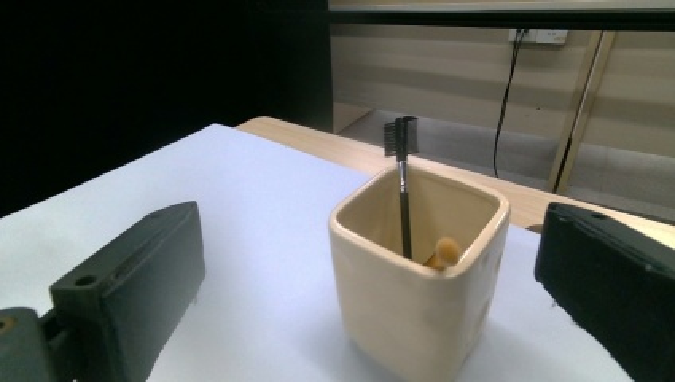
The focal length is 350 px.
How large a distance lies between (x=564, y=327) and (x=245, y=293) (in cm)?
24.5

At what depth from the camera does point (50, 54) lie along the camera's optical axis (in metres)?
0.738

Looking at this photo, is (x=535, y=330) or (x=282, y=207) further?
(x=282, y=207)

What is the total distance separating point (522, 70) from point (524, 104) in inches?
4.84

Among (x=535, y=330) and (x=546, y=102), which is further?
(x=546, y=102)

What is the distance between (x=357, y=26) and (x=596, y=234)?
1619 mm

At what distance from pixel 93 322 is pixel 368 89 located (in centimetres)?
168.8

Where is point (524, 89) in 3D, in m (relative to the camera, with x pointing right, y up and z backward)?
(0.679, 0.361, -1.242)

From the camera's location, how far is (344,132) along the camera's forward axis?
79.43 inches

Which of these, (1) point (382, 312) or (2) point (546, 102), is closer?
(1) point (382, 312)

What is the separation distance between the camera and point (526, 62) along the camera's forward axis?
1196 millimetres

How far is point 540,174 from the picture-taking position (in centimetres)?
145.4

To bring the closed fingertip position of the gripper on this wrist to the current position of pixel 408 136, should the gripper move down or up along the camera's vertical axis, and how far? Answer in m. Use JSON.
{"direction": "up", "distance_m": 0.041}

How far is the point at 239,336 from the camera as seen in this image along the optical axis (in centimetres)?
26.2

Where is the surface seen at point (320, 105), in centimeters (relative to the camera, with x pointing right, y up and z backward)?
(-6.5, 34.3, -141.3)

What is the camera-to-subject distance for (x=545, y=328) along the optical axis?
0.797ft

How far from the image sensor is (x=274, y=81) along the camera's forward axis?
1.225 m

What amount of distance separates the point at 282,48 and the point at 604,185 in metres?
1.332

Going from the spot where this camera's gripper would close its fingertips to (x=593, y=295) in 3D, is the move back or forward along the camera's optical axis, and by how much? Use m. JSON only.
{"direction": "back", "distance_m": 0.039}

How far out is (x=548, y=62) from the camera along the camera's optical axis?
1161 mm

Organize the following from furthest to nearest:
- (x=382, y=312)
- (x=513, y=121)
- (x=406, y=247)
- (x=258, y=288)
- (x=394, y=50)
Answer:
(x=394, y=50)
(x=513, y=121)
(x=258, y=288)
(x=406, y=247)
(x=382, y=312)

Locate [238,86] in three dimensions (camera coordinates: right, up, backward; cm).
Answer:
(-32.2, 33.6, -112.3)

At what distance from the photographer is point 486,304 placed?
0.209 metres

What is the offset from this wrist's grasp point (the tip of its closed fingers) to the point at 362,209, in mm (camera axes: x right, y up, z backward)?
(7, -6, -104)

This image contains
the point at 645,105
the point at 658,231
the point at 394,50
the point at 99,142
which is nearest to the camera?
the point at 658,231

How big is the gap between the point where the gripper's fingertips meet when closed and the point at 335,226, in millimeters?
77

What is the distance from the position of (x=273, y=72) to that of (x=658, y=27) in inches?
40.03
